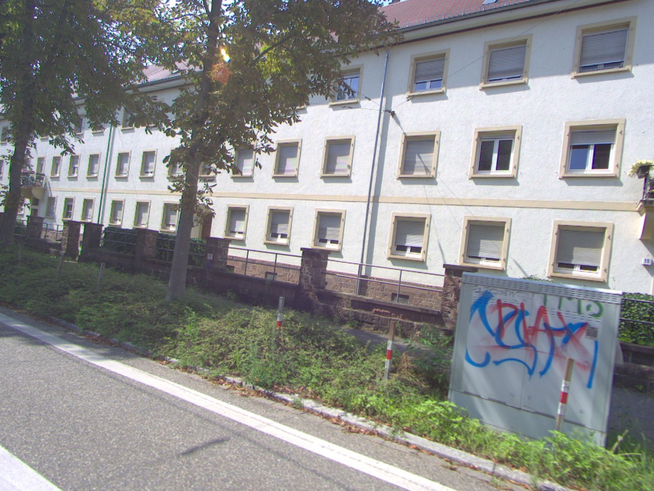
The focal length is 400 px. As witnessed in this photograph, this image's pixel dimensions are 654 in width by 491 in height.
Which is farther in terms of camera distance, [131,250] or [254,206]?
[254,206]

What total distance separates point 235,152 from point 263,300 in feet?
15.4

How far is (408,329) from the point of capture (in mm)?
8424

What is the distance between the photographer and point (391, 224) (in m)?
15.5

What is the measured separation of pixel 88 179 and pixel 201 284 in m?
21.4

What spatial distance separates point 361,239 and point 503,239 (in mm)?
5250

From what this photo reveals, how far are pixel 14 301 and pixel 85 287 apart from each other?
1277 mm

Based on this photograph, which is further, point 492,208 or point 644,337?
point 492,208

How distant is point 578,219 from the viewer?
481 inches

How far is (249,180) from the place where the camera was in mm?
19783

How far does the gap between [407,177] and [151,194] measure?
1609 centimetres

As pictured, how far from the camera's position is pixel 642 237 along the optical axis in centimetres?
1113

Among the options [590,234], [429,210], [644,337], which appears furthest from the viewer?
[429,210]

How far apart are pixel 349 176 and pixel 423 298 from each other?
18.8 ft

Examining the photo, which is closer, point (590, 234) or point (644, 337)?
point (644, 337)

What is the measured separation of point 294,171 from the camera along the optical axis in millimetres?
18497

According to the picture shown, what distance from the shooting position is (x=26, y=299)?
7.42 m

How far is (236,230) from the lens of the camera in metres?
20.2

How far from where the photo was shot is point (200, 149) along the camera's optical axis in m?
6.62

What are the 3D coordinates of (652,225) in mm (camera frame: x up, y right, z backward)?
(517, 8659, -10739)

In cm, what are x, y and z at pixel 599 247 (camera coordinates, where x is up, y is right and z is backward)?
(-7, 812, -1199)

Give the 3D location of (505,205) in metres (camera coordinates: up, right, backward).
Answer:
(1.28, 5.89, -13.37)

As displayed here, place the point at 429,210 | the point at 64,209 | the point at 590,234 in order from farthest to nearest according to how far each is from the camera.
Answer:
the point at 64,209, the point at 429,210, the point at 590,234
